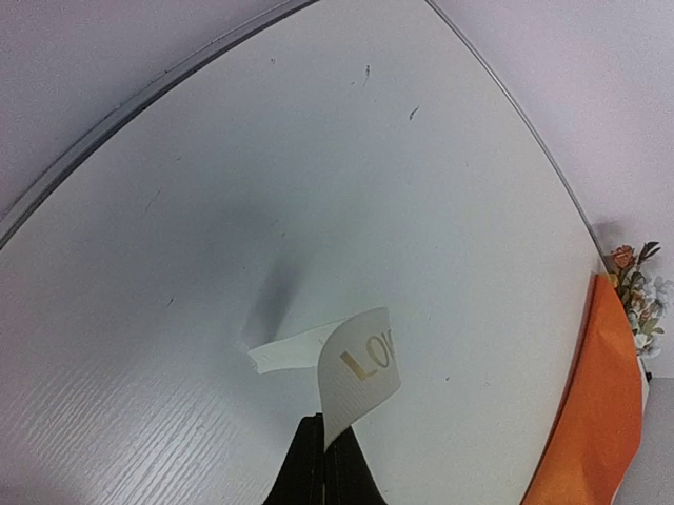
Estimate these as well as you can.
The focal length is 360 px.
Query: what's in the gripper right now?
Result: It's holding a cream ribbon-like strip with gold lettering on it.
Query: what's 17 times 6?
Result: 102
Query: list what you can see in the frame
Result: black gripper tips, cream lettered strip, white tabletop, orange item, flowers
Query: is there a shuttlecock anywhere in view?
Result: No, there's no shuttlecock in view.
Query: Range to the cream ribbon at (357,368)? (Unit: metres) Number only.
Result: 0.099
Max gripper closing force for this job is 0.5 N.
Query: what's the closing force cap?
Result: 0.5 N
